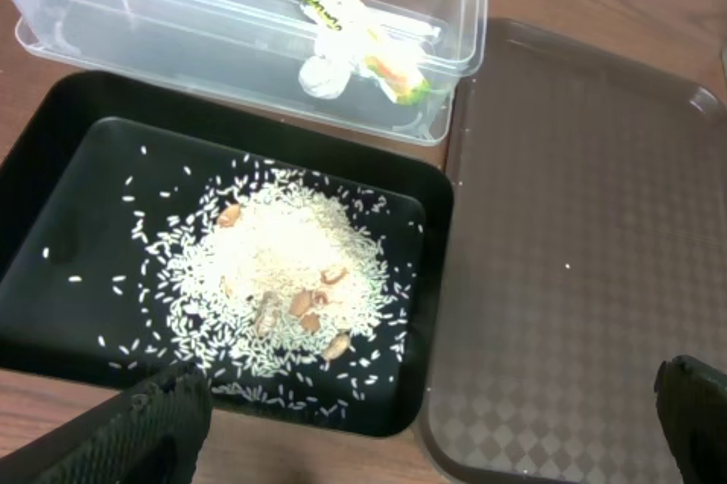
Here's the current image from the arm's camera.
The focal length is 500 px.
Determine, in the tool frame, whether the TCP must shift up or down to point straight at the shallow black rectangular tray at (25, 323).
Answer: down
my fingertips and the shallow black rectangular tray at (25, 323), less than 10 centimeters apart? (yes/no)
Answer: no
